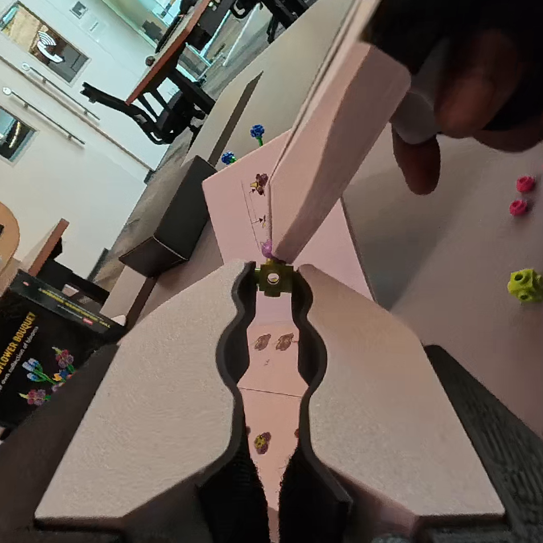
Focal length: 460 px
In this image, the point at [245, 58] is behind the point at [81, 515] by roughly 481.1 centimeters.
Along the optical axis, the point at [470, 174] is offset behind the point at [280, 235] by 11.3 centimeters.
From the lens, the point at [370, 50] is about 10.1 centimeters away.
